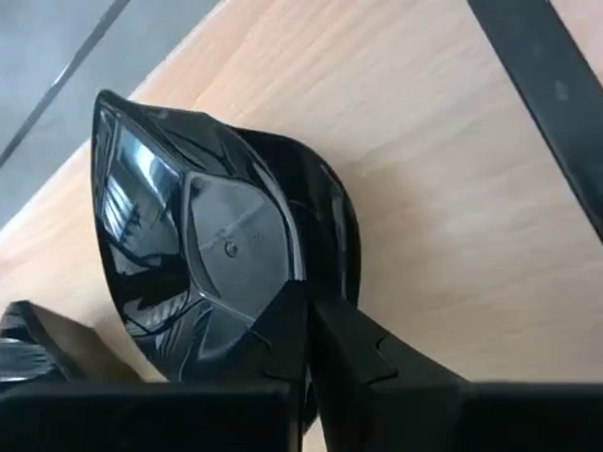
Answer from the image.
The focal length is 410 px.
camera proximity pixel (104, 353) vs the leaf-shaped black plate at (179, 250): the leaf-shaped black plate at (179, 250)
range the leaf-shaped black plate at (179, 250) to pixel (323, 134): 6 centimetres
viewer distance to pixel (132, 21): 176 centimetres
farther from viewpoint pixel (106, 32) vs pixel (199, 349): pixel (106, 32)
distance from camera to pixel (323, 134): 14 centimetres
